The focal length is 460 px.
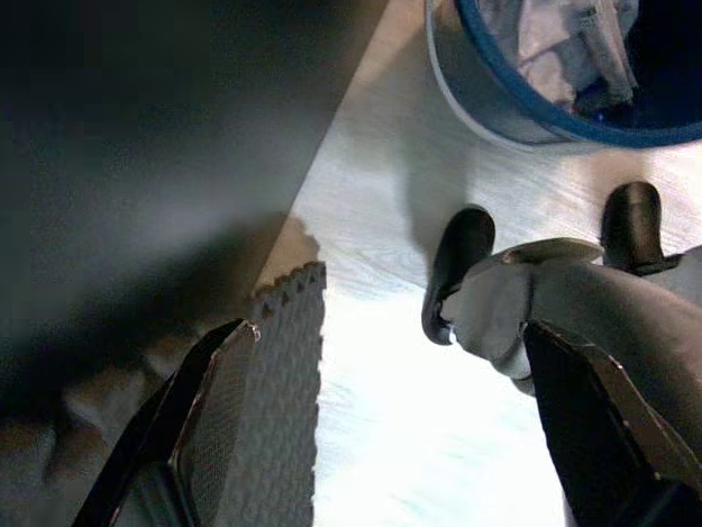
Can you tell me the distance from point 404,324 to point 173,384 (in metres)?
0.55

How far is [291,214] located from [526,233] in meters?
0.31

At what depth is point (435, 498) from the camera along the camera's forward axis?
0.65 meters

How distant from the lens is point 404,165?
59.3 centimetres

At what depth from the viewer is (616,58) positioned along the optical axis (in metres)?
0.46

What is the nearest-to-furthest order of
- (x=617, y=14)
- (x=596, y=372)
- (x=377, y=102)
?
(x=596, y=372)
(x=617, y=14)
(x=377, y=102)

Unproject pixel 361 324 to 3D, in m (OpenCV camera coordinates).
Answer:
(0.014, 0.082, 0.620)

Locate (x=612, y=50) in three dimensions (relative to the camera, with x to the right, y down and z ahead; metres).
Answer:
(0.262, -0.214, 0.452)

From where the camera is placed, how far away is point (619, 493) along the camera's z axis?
0.239 feet

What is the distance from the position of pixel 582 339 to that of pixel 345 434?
1.948 ft

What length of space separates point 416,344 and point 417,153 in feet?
0.83

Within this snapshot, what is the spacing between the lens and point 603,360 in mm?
87

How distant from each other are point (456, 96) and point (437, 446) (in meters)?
0.46

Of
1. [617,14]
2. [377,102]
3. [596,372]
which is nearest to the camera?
[596,372]

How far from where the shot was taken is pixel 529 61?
450 millimetres

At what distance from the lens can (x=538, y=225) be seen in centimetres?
59.0

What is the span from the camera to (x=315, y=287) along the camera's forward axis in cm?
51.6

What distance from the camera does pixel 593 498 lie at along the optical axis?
0.08 m

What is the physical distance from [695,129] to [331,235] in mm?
396

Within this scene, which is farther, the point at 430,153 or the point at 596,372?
the point at 430,153

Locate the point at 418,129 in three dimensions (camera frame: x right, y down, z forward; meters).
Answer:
(0.087, -0.172, 0.588)

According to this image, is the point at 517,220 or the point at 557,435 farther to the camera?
the point at 517,220
